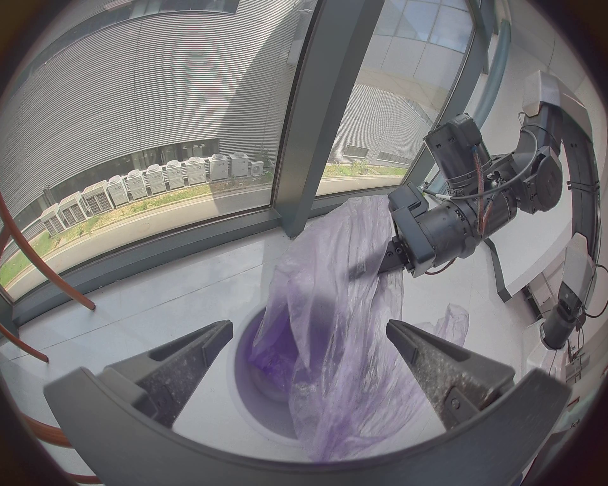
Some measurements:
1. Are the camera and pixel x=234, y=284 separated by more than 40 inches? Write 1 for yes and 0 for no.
0
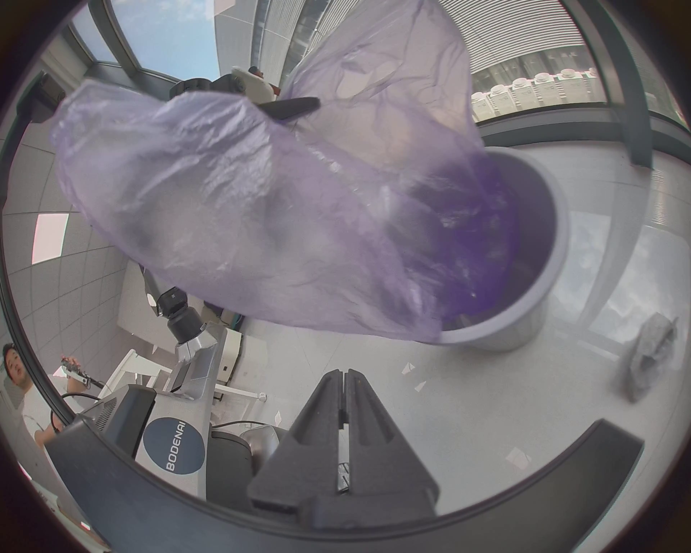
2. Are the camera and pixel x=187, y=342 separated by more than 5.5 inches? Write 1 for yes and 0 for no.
1
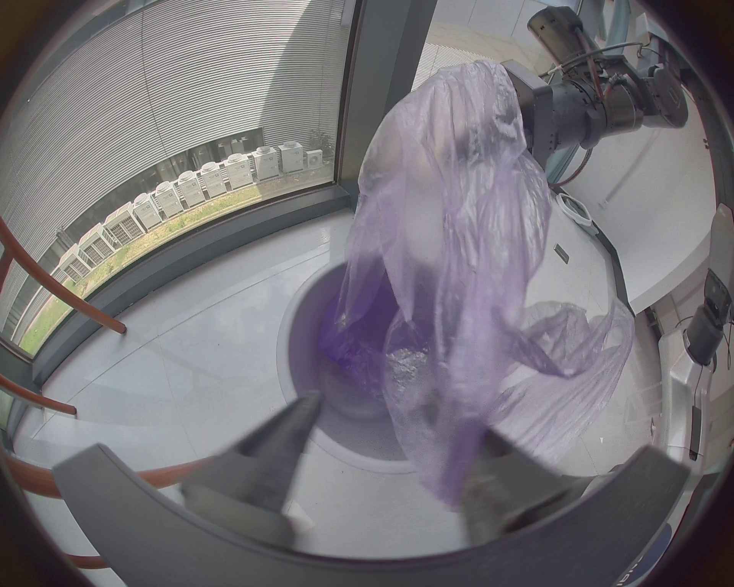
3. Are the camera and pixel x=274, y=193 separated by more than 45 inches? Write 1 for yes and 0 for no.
0
